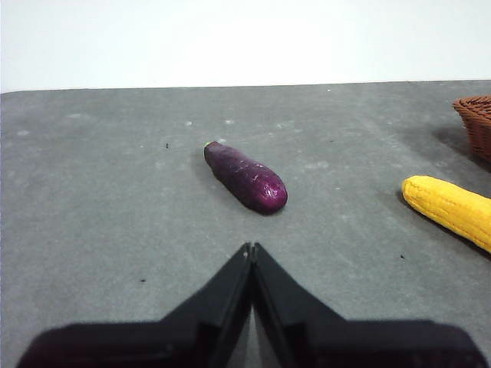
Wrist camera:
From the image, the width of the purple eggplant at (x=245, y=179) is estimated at 4.2 cm.
